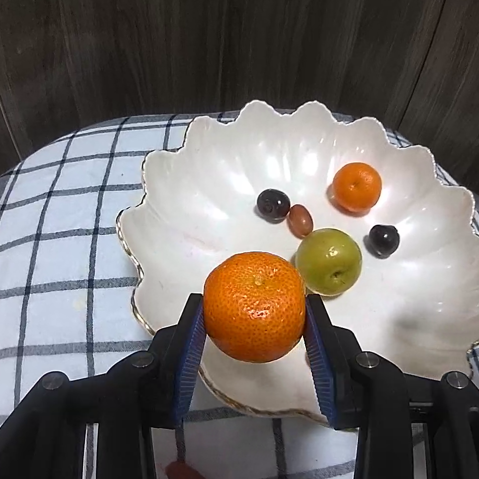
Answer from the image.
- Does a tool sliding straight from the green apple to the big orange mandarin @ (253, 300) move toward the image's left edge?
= yes
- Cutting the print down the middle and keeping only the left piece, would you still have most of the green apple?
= no
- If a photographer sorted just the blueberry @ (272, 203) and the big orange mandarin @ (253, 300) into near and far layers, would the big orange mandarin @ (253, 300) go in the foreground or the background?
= the foreground
